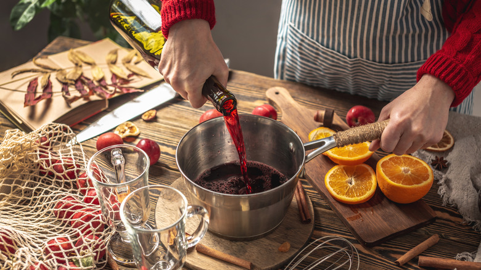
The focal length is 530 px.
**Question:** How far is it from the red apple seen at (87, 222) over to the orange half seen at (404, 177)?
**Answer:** Around 0.39 metres, point to point.

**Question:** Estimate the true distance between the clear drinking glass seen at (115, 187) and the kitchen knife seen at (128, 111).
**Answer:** The distance is about 0.27 metres.

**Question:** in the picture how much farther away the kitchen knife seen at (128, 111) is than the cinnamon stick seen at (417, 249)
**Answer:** About 0.21 metres further away.

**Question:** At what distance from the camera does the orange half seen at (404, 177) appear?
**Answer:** Depth: 0.66 metres.

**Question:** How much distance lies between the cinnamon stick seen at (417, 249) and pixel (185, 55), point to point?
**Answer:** roughly 0.35 metres

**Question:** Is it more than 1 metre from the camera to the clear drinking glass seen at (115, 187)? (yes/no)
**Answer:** No

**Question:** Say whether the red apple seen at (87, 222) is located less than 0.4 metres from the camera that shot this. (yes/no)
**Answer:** No

